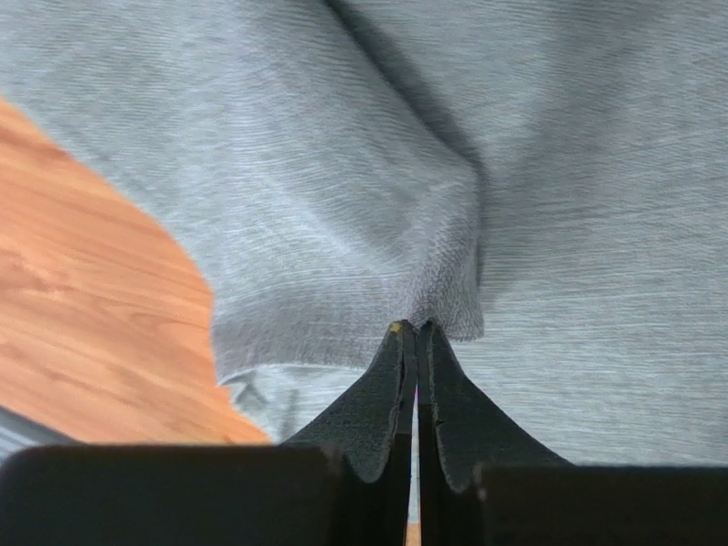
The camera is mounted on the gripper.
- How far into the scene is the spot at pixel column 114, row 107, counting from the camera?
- About 0.176 m
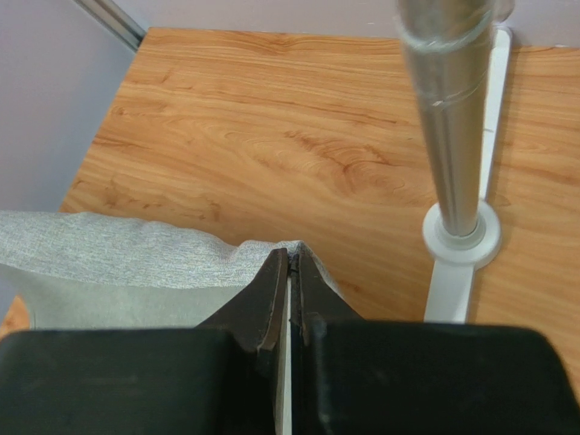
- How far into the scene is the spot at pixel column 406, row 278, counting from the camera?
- About 0.338 m
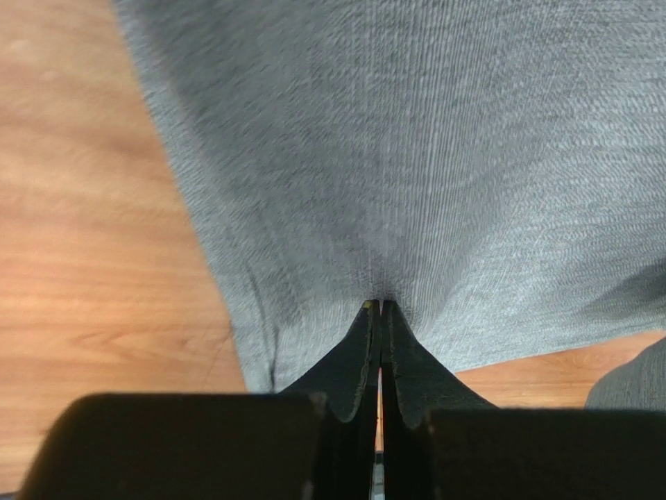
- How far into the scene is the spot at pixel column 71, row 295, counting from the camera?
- About 0.131 m
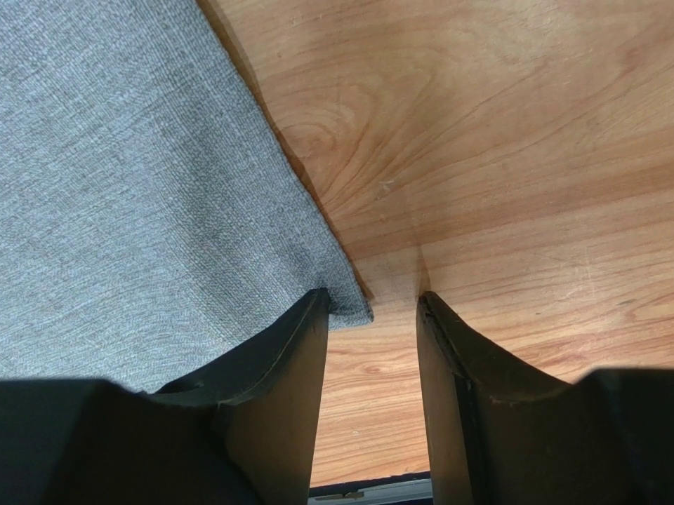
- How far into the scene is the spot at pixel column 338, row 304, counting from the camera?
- About 0.155 m
